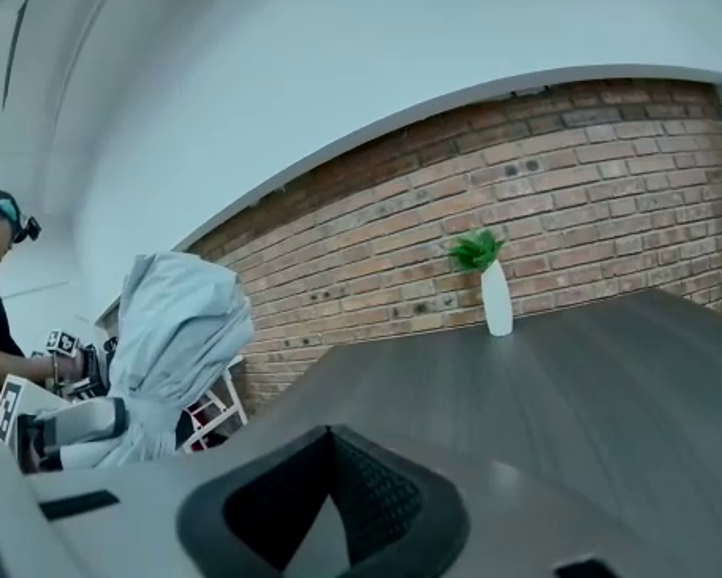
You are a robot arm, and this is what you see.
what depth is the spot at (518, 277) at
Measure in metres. roughly 0.707m
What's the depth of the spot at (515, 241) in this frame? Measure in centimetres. roughly 69.3cm
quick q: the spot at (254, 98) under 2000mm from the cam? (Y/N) Y
